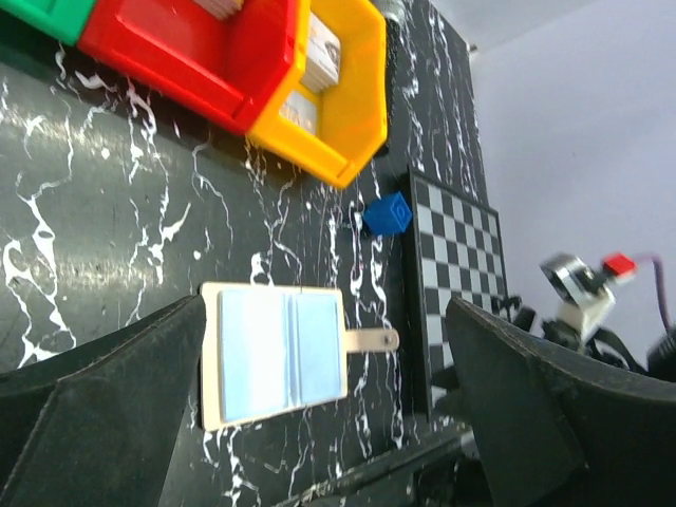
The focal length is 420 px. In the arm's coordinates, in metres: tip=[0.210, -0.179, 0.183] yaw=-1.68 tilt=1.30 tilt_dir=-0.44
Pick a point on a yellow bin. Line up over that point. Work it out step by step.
Yellow bin: at (351, 108)
Where the gripper would land: (118, 332)
Error right in the image ≈ 0.174 m
Error up in the image ≈ 0.231 m
Image right, in the arm's axes = (cos(yaw), sin(yaw)) = (cos(-1.68), sin(-1.68)) = (-0.109, -0.994)
Image up, in the arm's axes = (-sin(yaw), cos(yaw)) = (0.994, -0.109)
Move = error right × image right + error up × image up = 0.174 × (-0.109, -0.994) + 0.231 × (0.994, -0.109) = (0.211, -0.198) m
Goal = tip + move = (0.210, -0.179) + (0.211, -0.198) = (0.421, -0.377) m
Distance to move = √(0.211² + (-0.198)²) = 0.289 m
Already lined up (within 0.02 m)? 0.289 ≥ 0.02, so no
